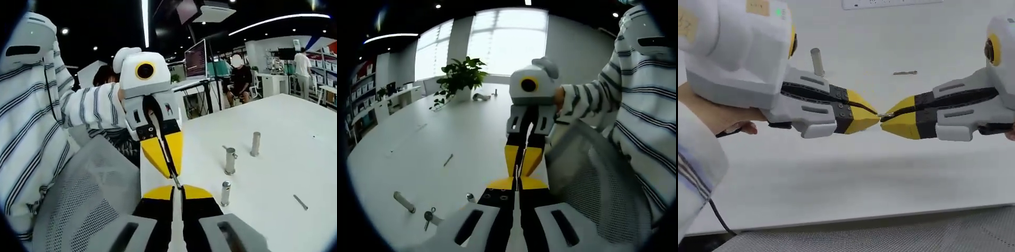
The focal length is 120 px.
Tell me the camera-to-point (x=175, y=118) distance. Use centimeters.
Around 16 centimetres.
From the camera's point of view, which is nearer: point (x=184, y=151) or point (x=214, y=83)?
Closer: point (x=184, y=151)
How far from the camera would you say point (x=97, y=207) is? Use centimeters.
17 centimetres.
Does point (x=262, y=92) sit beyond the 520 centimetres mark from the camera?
No
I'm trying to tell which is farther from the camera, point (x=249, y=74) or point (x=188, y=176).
The farther one is point (x=249, y=74).
